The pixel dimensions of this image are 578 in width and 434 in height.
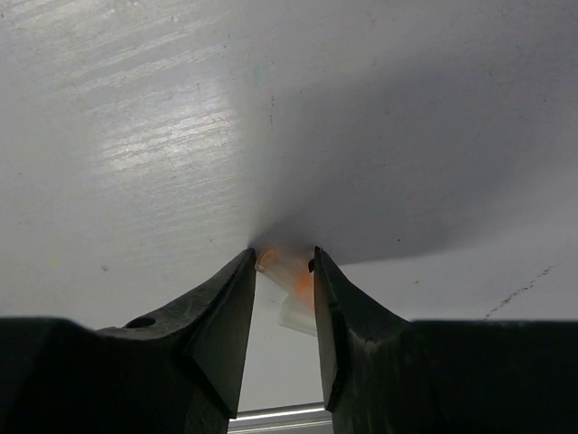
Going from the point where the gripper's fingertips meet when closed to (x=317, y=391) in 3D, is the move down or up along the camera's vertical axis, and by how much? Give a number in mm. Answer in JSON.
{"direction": "down", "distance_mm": 90}

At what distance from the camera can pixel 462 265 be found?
0.152m

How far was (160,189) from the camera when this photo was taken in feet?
0.439

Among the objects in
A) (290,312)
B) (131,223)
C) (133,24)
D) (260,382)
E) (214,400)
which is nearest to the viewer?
(214,400)

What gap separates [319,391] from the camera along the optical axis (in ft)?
0.709

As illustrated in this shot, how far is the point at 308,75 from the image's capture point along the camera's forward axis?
0.108m

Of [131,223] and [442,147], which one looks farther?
[131,223]

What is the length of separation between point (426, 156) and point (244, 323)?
0.085 m

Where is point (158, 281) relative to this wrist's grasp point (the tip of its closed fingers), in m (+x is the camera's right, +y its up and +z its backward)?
(-0.058, -0.012, -0.014)

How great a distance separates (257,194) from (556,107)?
0.103 metres

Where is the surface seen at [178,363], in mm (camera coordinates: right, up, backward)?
(-19, -24, -58)

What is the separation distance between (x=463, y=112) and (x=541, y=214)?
0.186 ft

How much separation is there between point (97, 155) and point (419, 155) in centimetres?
11.4

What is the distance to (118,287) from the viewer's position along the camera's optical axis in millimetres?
166

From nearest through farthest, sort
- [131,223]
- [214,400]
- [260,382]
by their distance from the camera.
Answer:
1. [214,400]
2. [131,223]
3. [260,382]

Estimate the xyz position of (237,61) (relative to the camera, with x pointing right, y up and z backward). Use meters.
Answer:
(-0.018, 0.046, -0.106)

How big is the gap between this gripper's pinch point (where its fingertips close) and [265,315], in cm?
4.1

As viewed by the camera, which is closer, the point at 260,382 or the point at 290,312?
the point at 290,312

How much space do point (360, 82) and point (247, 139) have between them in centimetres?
4.1

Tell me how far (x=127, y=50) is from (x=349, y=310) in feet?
0.322

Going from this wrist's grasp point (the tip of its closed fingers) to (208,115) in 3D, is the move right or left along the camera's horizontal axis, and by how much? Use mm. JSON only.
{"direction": "left", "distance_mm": 24}

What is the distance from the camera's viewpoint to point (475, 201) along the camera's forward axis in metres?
0.133

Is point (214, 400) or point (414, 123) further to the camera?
point (414, 123)

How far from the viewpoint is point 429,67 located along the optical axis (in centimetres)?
10.6

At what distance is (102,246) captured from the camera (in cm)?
15.1

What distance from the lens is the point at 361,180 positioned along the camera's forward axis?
129mm

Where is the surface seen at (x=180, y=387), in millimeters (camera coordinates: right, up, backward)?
(-20, -30, -61)
